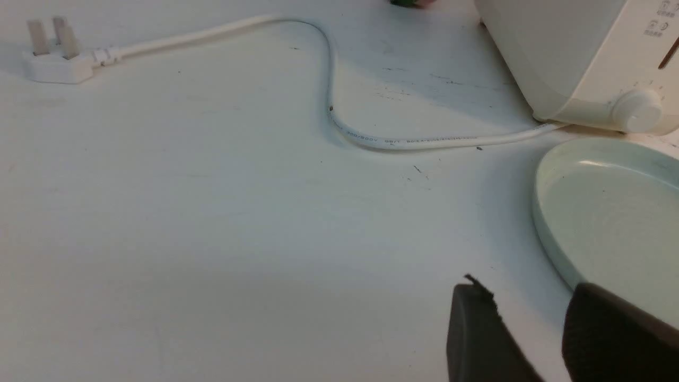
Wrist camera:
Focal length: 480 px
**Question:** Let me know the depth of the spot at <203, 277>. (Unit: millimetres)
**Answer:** Approx. 220 mm

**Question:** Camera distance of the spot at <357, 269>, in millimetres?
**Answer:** Approx. 246 mm

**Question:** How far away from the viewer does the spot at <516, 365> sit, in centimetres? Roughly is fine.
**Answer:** Approx. 8 cm

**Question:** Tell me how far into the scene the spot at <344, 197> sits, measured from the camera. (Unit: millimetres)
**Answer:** Approx. 281 mm

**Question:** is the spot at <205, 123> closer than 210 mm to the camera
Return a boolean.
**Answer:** False

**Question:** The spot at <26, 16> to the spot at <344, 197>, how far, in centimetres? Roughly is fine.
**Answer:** Approx. 25 cm

